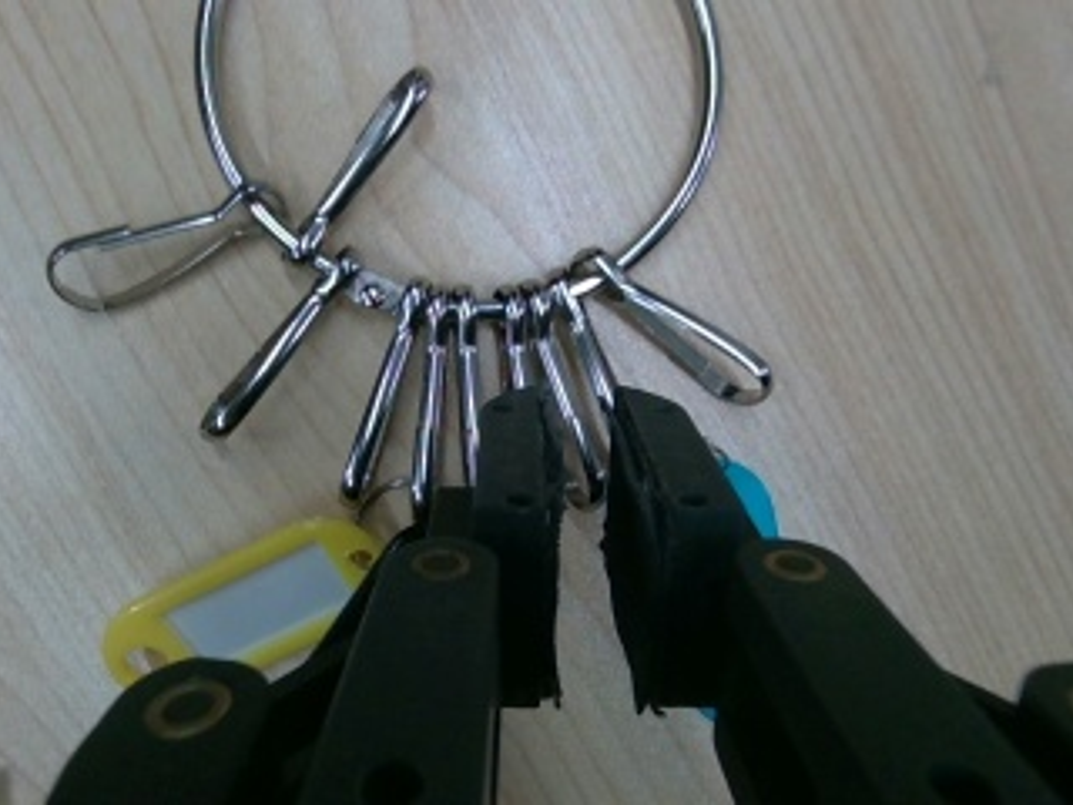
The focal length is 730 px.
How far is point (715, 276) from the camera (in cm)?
12.7
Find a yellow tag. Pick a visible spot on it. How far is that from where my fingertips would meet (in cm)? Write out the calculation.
Where the fingertips would meet: pixel (572, 444), depth ≈ 11.2 cm
Yellow tag: pixel (246, 612), depth ≈ 12.3 cm
Ahead = object depth − fingertip depth = 12.3 − 11.2 = 1.1 cm
Right of the fingertips ≈ -5.4 cm
Down from the fingertips ≈ 2.9 cm
Distance = √(ahead² + right² + down²) = √(1.1² + (-5.4)² + 2.9²) = 6.2 cm
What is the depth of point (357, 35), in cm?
12.3
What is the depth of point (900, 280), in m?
0.129
